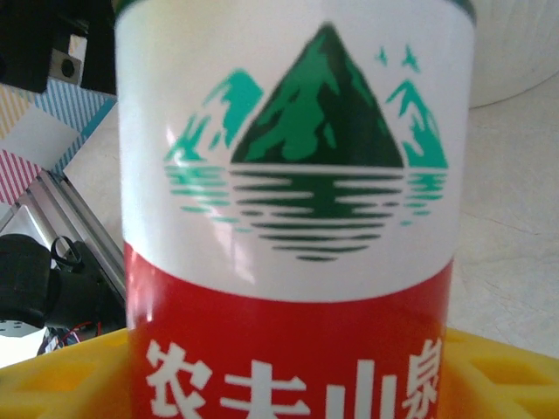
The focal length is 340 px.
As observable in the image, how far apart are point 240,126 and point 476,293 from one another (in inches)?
10.67

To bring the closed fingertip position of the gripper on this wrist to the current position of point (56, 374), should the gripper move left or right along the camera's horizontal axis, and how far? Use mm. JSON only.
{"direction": "left", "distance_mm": 46}

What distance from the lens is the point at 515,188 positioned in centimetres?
27.2

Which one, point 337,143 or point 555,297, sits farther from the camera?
point 555,297

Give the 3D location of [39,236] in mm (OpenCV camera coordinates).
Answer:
(-370, 41, 534)

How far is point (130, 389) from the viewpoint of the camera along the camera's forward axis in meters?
0.075

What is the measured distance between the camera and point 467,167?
0.293 meters

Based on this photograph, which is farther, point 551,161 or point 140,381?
point 551,161

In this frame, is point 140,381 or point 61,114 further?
point 61,114

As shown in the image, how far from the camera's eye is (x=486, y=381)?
0.199ft

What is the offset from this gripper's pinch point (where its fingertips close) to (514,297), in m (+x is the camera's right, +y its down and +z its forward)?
(0.172, 0.028, 0.154)

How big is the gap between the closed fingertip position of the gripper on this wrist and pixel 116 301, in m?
0.377

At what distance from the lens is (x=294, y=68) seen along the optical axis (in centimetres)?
4.9

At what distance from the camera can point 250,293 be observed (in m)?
0.053

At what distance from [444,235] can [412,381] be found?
27mm

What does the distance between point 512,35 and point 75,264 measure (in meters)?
0.516

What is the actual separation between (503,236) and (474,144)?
0.085m

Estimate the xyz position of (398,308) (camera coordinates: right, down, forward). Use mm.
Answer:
(20, 16, 57)

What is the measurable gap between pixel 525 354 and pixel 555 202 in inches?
9.80

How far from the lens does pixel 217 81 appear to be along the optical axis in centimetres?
5.0

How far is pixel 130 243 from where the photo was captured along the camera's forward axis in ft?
0.207

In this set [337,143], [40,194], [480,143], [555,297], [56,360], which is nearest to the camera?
[337,143]

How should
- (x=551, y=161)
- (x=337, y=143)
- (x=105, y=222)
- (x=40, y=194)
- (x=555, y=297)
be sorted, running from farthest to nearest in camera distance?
(x=40, y=194) > (x=105, y=222) > (x=551, y=161) > (x=555, y=297) > (x=337, y=143)

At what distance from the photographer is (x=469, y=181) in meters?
0.289

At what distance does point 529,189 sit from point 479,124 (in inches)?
2.84

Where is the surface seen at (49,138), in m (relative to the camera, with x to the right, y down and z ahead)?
(-0.390, -0.125, 0.587)

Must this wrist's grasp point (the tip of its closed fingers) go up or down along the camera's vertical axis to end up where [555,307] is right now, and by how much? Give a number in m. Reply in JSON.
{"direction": "down", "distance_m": 0.032}
